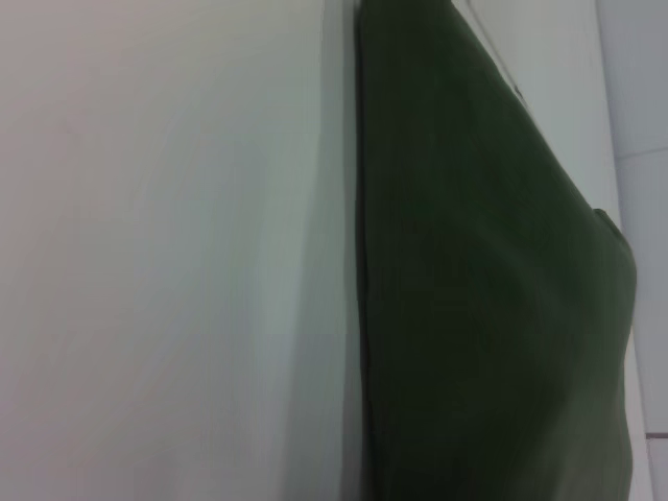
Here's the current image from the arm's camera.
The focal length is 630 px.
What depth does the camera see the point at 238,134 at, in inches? Roughly 6.6 inches.
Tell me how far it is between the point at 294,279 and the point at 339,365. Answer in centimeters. Somewhere around 3.3 centimeters.
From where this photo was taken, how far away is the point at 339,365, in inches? 7.6 inches.
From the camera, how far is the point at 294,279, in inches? Approximately 7.1 inches.
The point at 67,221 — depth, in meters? About 0.119 meters.
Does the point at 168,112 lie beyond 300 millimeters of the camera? Nope.
